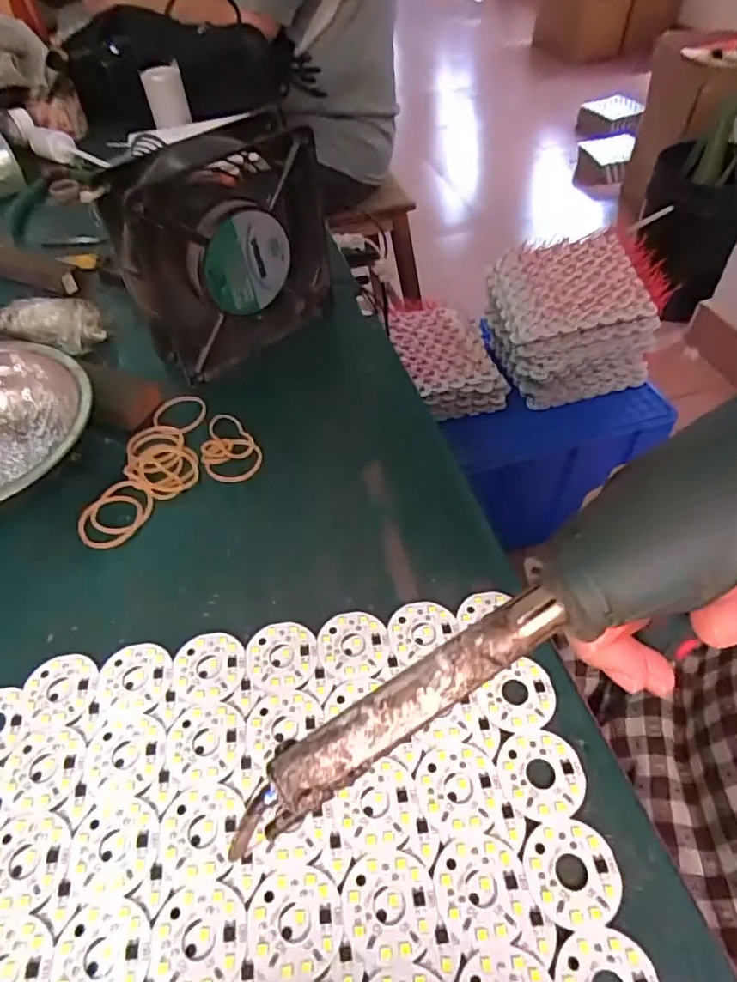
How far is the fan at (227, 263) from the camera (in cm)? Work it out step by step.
Edges: (180, 140), (257, 353)
Real size ≈ 13.8 cm
Size in pixels = sqrt((257 - 180)^2 + (353 - 140)^2) = 226 px
Focal length ≈ 580 px
Distance from the camera = focal length * real size / size in pixels = 580 * 13.8 / 226 = 35.4 cm
